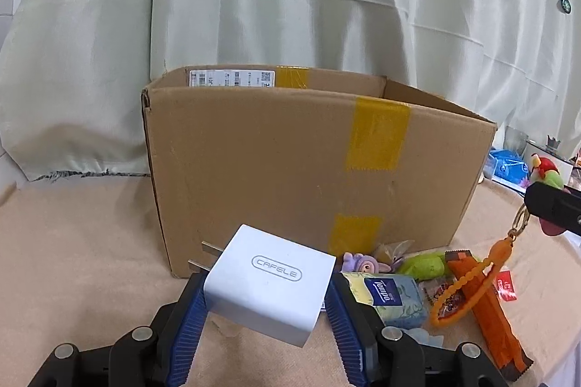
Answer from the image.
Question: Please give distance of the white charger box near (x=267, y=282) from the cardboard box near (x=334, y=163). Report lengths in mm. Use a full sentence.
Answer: The distance of the white charger box near (x=267, y=282) from the cardboard box near (x=334, y=163) is about 127mm.

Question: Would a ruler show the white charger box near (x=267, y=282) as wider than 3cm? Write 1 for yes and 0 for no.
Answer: 1

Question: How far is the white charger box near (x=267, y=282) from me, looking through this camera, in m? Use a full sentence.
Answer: The distance between the lens and the white charger box near (x=267, y=282) is 0.105m.

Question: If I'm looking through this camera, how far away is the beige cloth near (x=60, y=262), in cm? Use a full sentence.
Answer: The distance from the camera to the beige cloth near (x=60, y=262) is 23.3cm.

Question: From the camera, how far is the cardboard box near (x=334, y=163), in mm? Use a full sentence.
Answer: The camera is separated from the cardboard box near (x=334, y=163) by 204mm.

